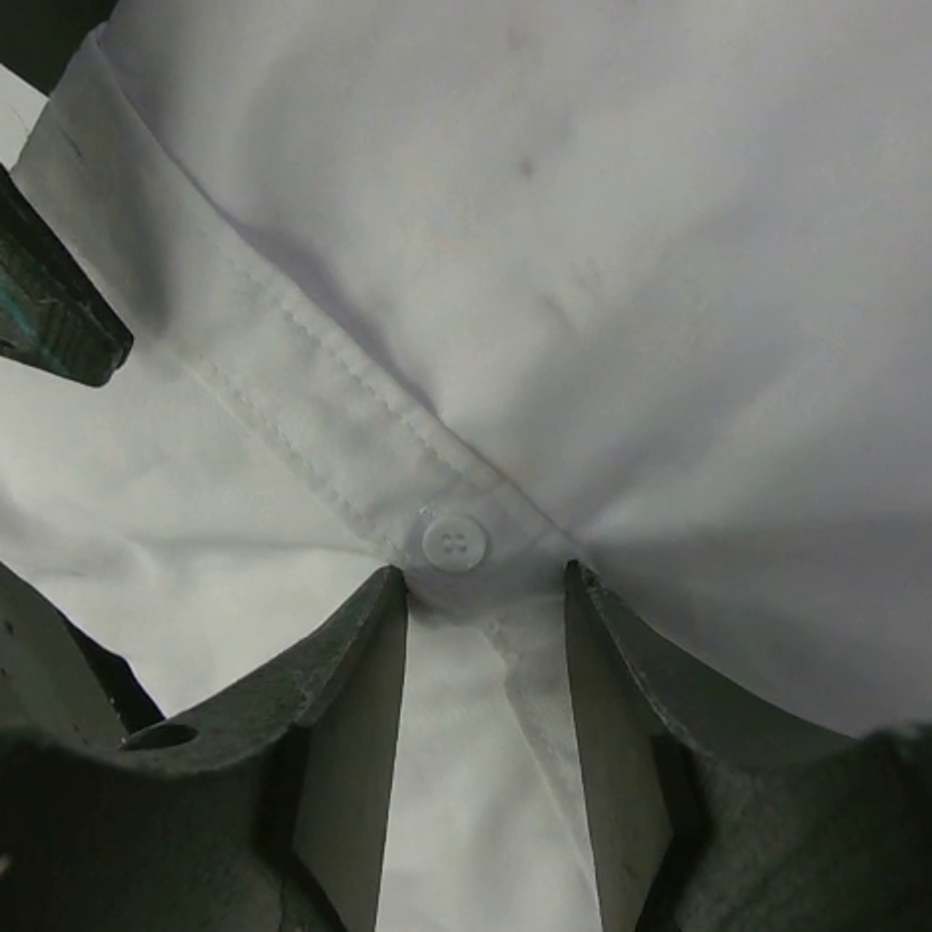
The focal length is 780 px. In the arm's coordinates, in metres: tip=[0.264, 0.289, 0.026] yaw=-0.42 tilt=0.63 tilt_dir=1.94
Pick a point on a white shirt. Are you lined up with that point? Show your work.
White shirt: pixel (727, 299)
Where the gripper would land if lowered vertically: (486, 588)
Gap right in the picture ≈ 0.039 m
Gap up in the picture ≈ 0.059 m
Picture right, in the arm's axes = (cos(yaw), sin(yaw)) = (cos(-0.42), sin(-0.42)) = (0.913, -0.408)
Picture up, in the arm's axes = (-sin(yaw), cos(yaw)) = (0.408, 0.913)
Move = gap right · picture right + gap up · picture up = 0.039 · (0.913, -0.408) + 0.059 · (0.408, 0.913) = (0.060, 0.038) m
New position = tip + move = (0.264, 0.289) + (0.060, 0.038) = (0.324, 0.327) m
Length of the move = √(0.060² + 0.038²) = 0.071 m
Lined up (within 0.02 m)? 0.071 ≥ 0.02, so no
